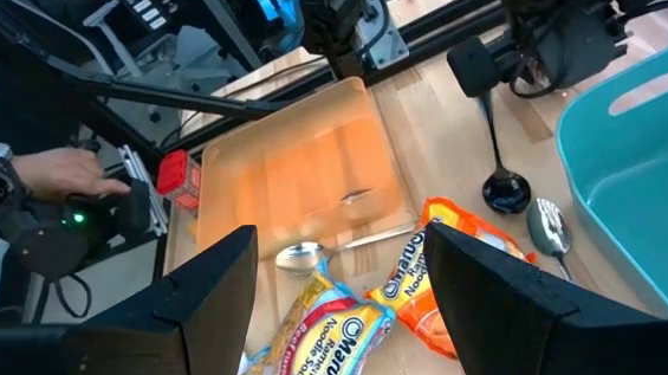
**Question:** If the gripper and the orange snack packet at (404, 295) were listed in the camera's left-to-right order, would the orange snack packet at (404, 295) come last?
**Answer:** yes

**Question:** From the wrist camera's view, on which side of the gripper, right or left, could another object sit without sharing the orange snack packet at (404, 295)'s side?
**Answer:** left

